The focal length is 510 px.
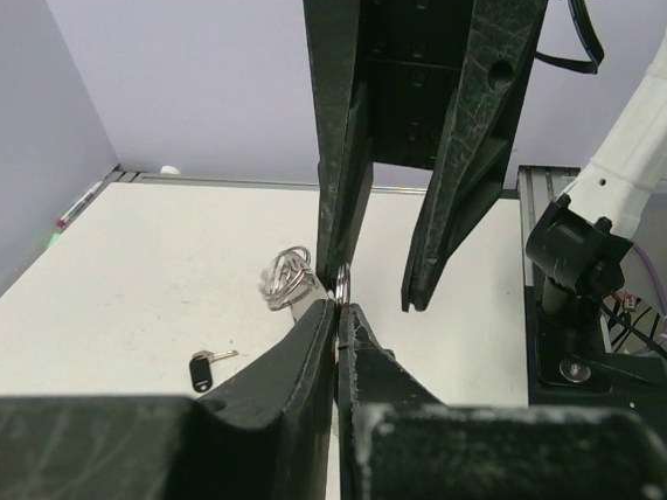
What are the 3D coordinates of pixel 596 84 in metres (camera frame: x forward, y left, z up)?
(0.684, -0.366, 0.230)

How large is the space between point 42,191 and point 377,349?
34.51 inches

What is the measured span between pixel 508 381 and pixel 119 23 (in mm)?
771

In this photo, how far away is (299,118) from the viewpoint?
2.732ft

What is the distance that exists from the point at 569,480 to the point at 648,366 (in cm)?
58.0

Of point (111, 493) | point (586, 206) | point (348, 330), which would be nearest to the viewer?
point (111, 493)

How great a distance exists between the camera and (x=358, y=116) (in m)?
0.172

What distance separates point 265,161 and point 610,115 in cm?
55.5

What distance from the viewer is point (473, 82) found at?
0.158 meters

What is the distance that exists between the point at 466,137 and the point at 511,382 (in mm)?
425

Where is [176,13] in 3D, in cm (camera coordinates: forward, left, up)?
(77.1, 23.5, 35.6)

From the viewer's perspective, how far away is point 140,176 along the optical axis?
0.955 metres

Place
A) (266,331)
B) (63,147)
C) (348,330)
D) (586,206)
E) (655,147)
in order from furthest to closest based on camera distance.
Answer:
(63,147) > (266,331) > (586,206) > (655,147) > (348,330)

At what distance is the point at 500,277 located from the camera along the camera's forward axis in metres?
0.634

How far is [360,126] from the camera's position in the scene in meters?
0.176

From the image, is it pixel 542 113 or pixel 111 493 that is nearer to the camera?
pixel 111 493

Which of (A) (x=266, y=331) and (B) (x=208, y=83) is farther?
(B) (x=208, y=83)

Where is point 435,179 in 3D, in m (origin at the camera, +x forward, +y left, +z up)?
(0.167, -0.034, 0.023)

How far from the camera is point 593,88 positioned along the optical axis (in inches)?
27.08

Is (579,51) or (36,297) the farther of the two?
(36,297)

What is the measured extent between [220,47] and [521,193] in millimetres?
514

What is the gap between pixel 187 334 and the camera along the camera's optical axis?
627 millimetres

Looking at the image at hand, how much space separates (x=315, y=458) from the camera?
0.308 ft
